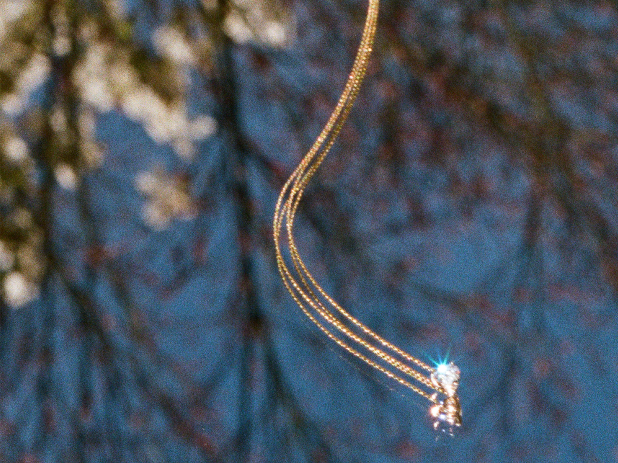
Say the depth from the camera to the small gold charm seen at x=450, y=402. That's 30.3 cm.
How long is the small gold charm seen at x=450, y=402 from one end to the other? around 1.4 cm
